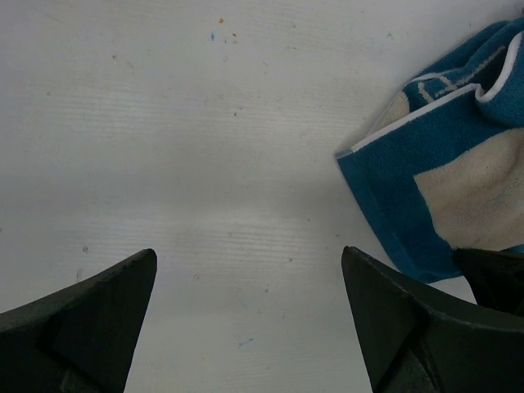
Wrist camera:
From the wrist camera, does the towel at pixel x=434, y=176 show up left or right of the gripper? Format: JSON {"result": "right"}
How much further along its pointing direction must the tool tip go to reach the level of the towel? (Unit: cm) Format: JSON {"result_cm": 11.6}
